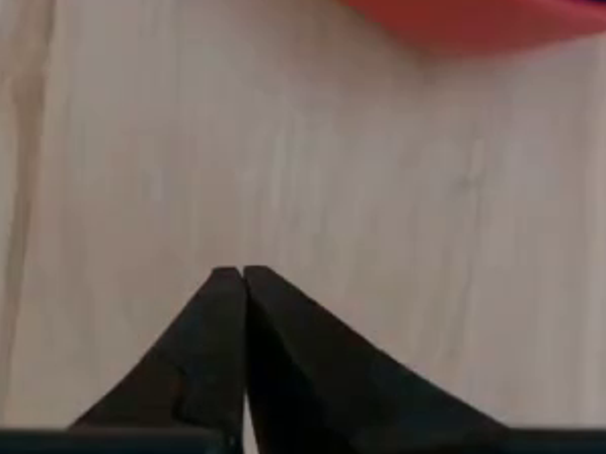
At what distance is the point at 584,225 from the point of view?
154 mm

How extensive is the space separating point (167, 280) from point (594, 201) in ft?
0.304

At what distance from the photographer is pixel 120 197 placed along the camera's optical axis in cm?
13.0

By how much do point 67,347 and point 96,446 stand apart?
4.03 inches

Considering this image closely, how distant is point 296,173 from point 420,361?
0.048 metres

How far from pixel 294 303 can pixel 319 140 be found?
0.055 m

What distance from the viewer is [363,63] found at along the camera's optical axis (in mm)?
140

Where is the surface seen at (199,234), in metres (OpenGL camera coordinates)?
(-0.021, -0.001, -0.134)

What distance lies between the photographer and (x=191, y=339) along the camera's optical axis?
0.254 feet

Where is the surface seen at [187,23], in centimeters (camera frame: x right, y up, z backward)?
(-2.3, 4.1, -13.0)

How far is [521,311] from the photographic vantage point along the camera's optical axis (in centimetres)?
15.2

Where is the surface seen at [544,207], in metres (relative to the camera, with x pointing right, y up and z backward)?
(0.050, 0.004, -0.152)

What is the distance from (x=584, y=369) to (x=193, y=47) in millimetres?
108

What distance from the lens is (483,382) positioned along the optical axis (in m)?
0.151

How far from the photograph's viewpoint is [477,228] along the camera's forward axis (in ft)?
0.487

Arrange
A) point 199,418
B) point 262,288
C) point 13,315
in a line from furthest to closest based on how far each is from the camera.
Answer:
1. point 13,315
2. point 262,288
3. point 199,418

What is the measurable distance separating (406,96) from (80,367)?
0.287 ft

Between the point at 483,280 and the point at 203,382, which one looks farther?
the point at 483,280

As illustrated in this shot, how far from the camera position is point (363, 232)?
143 mm

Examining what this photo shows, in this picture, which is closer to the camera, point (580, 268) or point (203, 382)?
point (203, 382)

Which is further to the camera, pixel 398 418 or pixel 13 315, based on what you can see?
pixel 13 315

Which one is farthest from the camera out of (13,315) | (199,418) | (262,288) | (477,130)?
(477,130)

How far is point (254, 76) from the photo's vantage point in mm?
135
